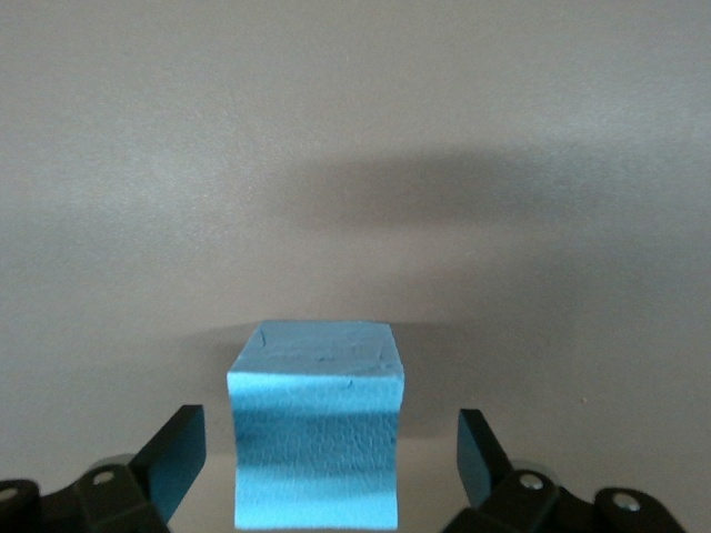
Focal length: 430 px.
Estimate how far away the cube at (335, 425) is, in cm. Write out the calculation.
True size ~ 5.2 cm
Opposite edges: (233, 424), (397, 426)
Size in pixels = sqrt((397 - 233)**2 + (426 - 424)**2) = 164 px
Distance = focal length * true size / size in pixels = 430 * 5.2 / 164 = 13.6 cm
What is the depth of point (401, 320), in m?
0.188
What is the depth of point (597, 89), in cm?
17.3
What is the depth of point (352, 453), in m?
0.136
